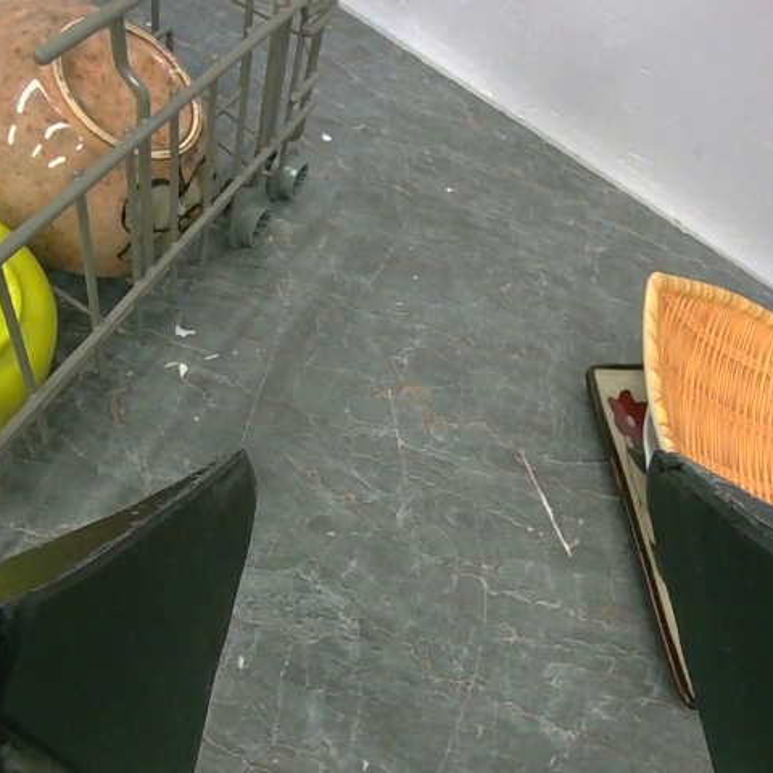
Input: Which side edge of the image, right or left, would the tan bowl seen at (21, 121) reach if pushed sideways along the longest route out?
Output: Right
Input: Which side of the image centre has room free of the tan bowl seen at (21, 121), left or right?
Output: Right
